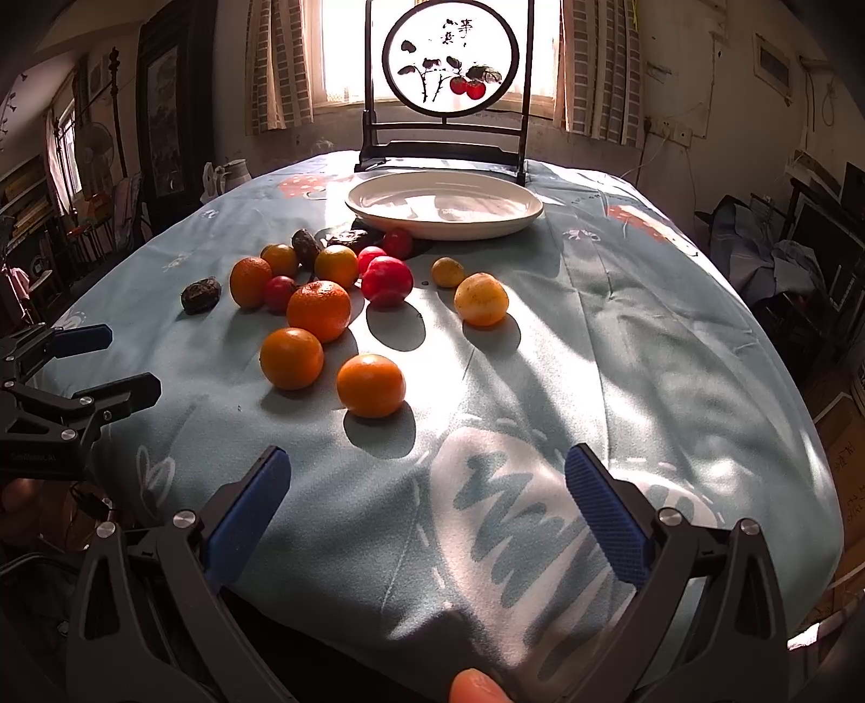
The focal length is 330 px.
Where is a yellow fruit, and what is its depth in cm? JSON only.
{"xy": [481, 299], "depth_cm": 22.4}
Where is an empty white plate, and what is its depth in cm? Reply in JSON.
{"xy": [445, 204], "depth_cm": 43.5}
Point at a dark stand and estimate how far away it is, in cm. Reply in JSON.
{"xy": [450, 98], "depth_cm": 54.7}
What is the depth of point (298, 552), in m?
0.11
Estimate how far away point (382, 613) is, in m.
0.10
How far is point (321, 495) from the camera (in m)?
0.13
